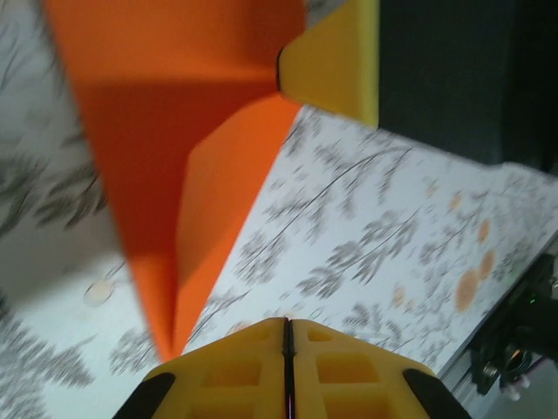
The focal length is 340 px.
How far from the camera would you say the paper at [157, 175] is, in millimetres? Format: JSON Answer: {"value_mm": 121}
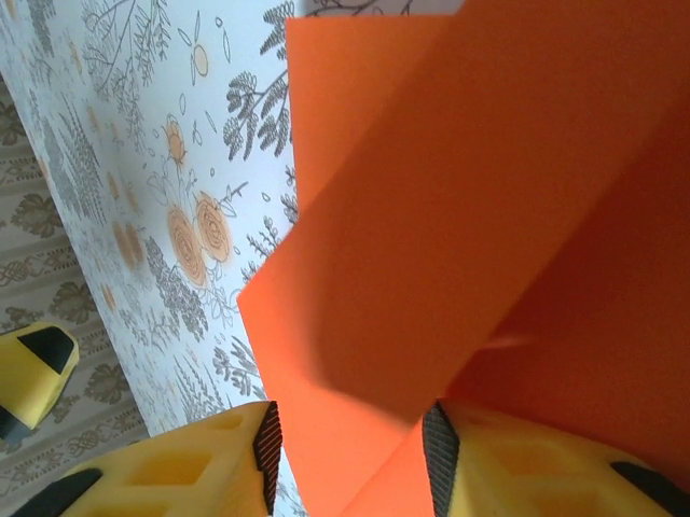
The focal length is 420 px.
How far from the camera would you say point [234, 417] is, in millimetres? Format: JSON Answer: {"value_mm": 81}
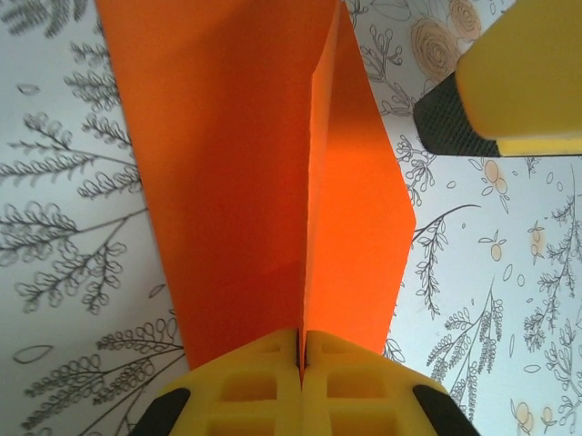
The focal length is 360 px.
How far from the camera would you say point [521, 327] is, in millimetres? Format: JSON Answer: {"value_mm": 171}
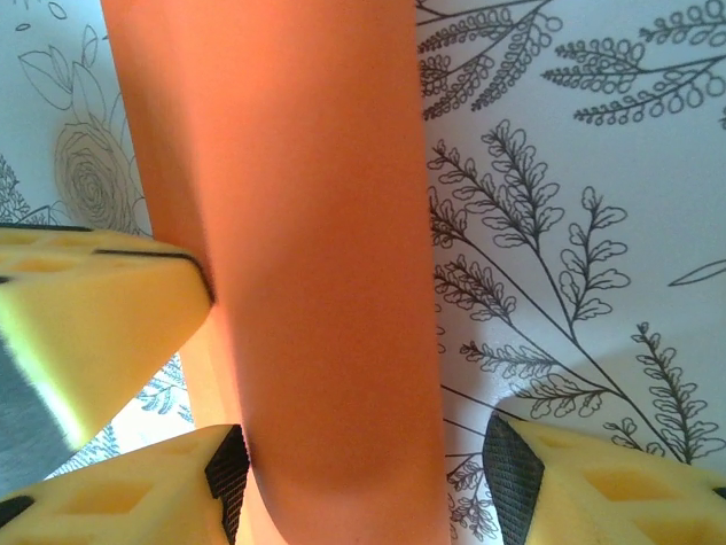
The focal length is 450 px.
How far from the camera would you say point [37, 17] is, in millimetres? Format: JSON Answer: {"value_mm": 124}
